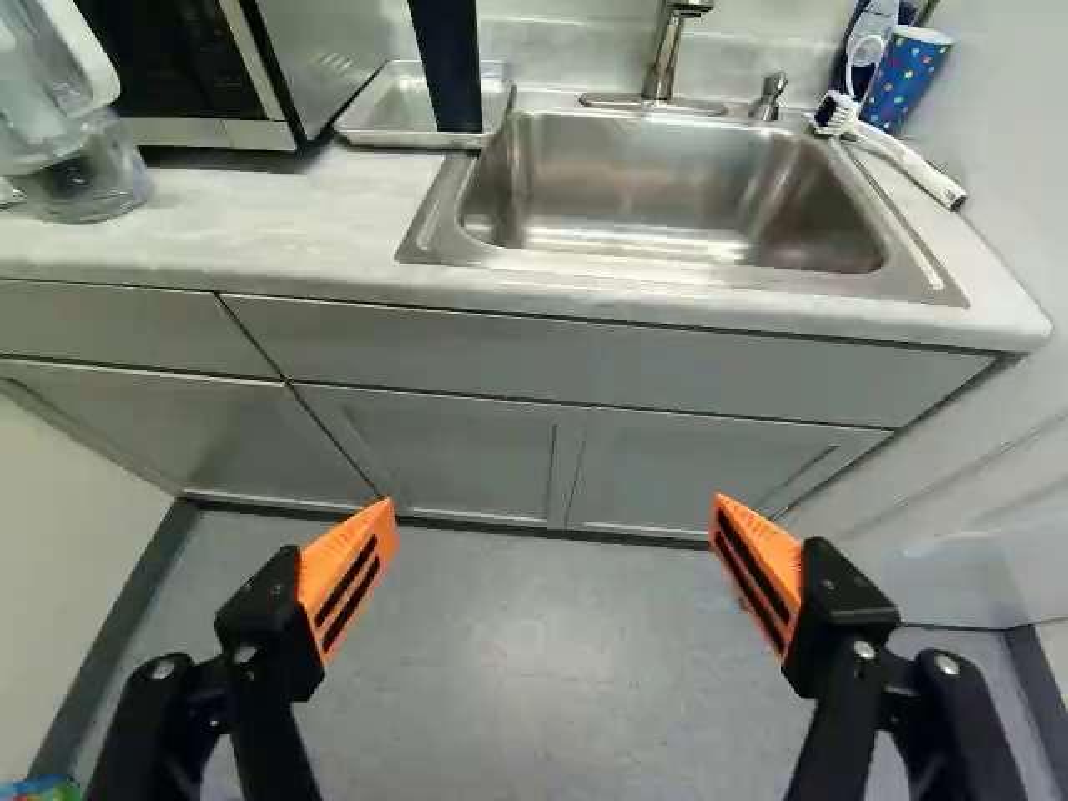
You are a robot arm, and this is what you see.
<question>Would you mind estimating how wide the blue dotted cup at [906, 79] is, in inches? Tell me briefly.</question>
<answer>Probably around 3.1 inches.</answer>
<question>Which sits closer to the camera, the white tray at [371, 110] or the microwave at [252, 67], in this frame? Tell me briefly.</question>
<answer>The microwave, I think.</answer>
